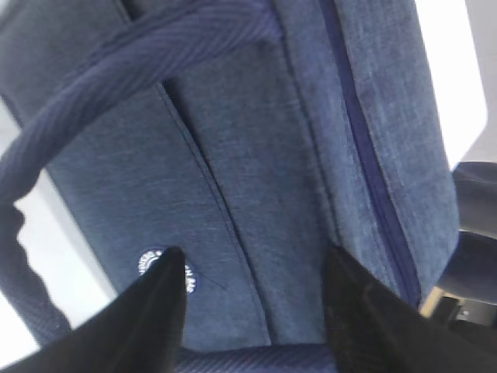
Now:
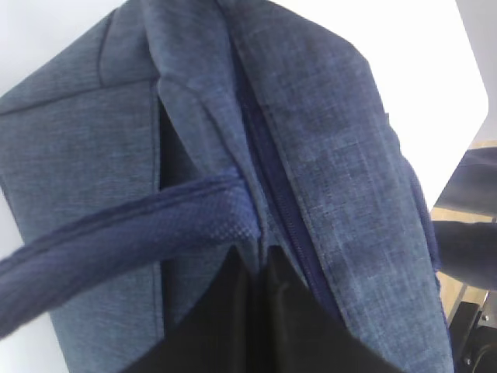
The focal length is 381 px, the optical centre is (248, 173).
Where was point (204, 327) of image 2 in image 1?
on the gripper
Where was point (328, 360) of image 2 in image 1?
on the gripper
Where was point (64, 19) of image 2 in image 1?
out of view
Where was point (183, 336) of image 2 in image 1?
on the gripper
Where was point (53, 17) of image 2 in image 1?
out of view
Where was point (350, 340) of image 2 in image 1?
on the gripper
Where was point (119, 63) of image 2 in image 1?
out of view
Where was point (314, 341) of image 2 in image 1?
on the gripper
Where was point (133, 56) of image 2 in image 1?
out of view
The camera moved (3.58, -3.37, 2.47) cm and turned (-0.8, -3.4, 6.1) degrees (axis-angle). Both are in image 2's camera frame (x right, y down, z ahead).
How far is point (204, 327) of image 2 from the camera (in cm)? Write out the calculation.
In image 1: it moves with the camera, so can't triangulate
Depth by eye ≈ 7.5 cm
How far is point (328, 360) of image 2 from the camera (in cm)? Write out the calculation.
In image 1: it moves with the camera, so can't triangulate
Depth by eye ≈ 6.5 cm
